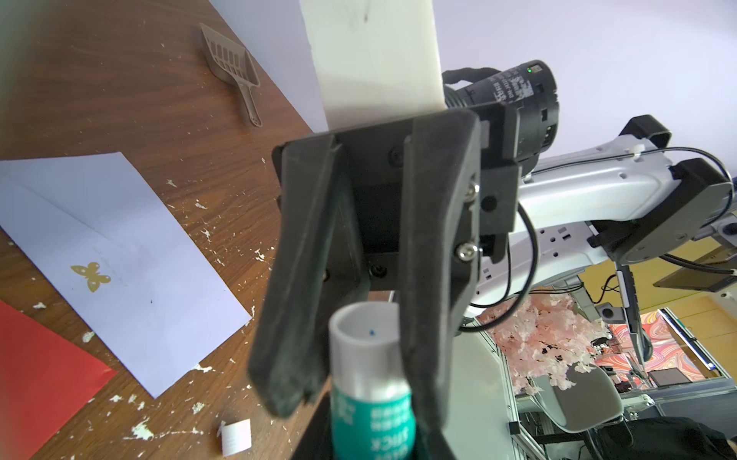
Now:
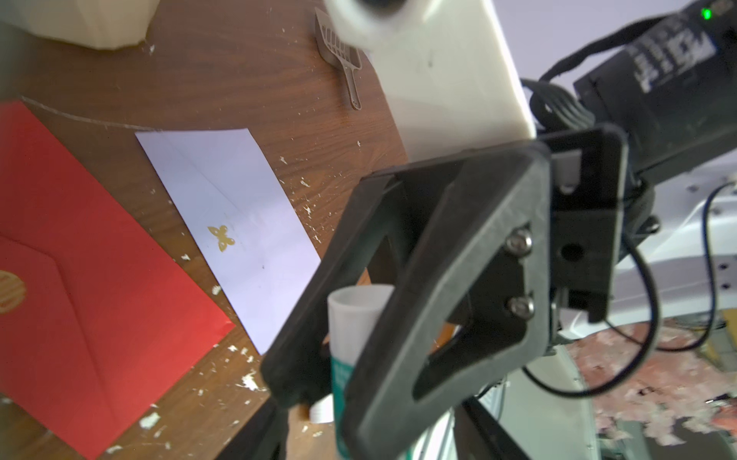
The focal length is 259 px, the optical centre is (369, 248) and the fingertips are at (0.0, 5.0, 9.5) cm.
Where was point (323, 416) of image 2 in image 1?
[238, 446]
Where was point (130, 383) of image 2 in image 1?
out of view
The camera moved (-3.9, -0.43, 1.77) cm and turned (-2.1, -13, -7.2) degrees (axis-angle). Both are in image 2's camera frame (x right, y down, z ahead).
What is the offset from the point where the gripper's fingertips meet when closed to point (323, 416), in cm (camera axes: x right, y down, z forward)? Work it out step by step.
In image 1: (238, 446)
Lens distortion: small
Corrected for the turn = (238, 446) rotated by (2.1, 13, 7.2) degrees = (287, 403)
Shift in x = 287 - 323 = -36 px
Pixels from centre = 287 - 369 = -82 px
Depth = (focal length * move right - pixels from centre * move ahead) / shift = (259 * (-3.9) - (-82) * 1.77) / (-36) = (-1010.1 - (-145.14)) / (-36) = -864.96 / (-36) = 24.0 cm
Right of the camera: about -4.3 cm
Down from the camera: about 14.5 cm
From the fingertips = (right, down, depth) - fingertips = (-4.3, 14.5, 24.0) - (0.0, 5.0, 9.5) = (-4.3, 9.5, 14.5) cm
Between the fingers? no
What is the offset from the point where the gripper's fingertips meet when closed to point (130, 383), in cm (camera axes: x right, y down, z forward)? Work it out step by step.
In image 1: out of view, so can't triangulate
Depth: about 18.0 cm
Right of the camera: about -16.7 cm
Down from the camera: about 8.7 cm
From the fingertips = (right, down, depth) - fingertips = (-16.7, 8.7, 18.0) - (0.0, 5.0, 9.5) = (-16.7, 3.7, 8.5) cm
Between the fingers? no
